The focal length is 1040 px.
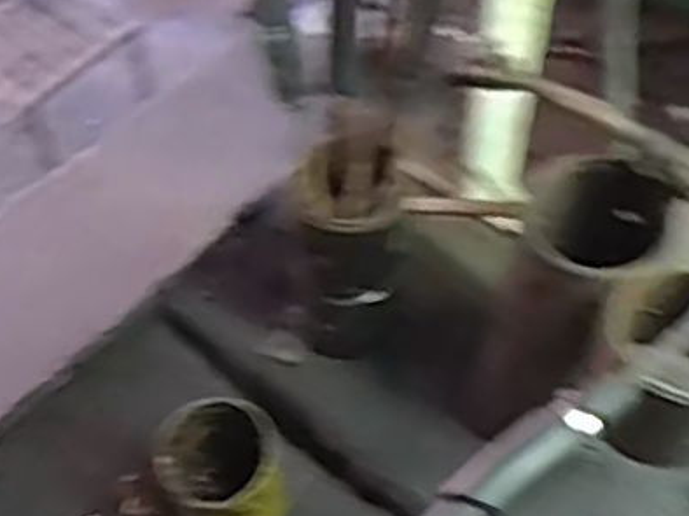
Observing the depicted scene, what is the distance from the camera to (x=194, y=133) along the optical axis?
2083 millimetres

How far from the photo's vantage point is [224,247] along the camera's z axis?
90.5cm

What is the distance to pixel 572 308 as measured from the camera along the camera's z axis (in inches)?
24.10

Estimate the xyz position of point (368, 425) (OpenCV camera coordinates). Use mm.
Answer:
(18, 130, 804)

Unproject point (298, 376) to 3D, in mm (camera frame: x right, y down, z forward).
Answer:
(-37, 95, 833)

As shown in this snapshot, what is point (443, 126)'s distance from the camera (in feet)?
2.637

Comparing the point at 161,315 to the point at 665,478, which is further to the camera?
the point at 161,315

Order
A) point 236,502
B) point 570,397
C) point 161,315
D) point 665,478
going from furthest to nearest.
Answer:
point 161,315 > point 665,478 > point 236,502 > point 570,397

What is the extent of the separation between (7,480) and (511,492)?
43.8cm

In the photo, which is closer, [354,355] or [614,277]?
[614,277]

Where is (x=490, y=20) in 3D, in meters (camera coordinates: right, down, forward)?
(0.100, -0.164, 0.746)

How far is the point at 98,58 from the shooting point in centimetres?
242.5

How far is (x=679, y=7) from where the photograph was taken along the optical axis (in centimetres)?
225.0

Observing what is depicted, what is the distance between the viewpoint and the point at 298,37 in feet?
2.222

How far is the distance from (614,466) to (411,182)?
0.265 m

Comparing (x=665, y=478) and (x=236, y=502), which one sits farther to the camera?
(x=665, y=478)

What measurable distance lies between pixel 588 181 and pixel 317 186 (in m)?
0.187

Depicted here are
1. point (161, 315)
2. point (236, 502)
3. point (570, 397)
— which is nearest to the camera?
point (570, 397)

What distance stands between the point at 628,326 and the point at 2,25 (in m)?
2.474

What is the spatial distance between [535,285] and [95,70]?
78.08 inches

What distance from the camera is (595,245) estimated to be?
670 mm

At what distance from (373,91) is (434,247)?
0.382 feet

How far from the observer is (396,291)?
770 mm
